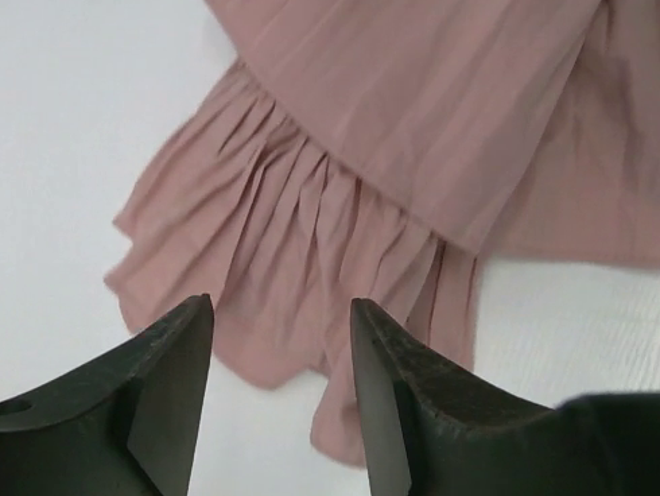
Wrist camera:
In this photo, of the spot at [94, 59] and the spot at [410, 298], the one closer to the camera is the spot at [410, 298].
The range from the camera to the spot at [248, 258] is 13.0 inches.
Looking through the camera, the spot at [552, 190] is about 11.9 inches away.
